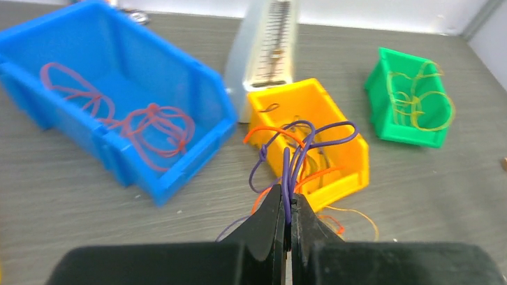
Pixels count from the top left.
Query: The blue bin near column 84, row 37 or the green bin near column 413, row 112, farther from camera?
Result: the green bin
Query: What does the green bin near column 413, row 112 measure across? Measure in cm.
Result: 17.2 cm
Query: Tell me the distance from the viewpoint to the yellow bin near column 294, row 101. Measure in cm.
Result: 48.1 cm
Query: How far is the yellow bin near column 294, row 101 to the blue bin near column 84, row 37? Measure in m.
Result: 0.297 m
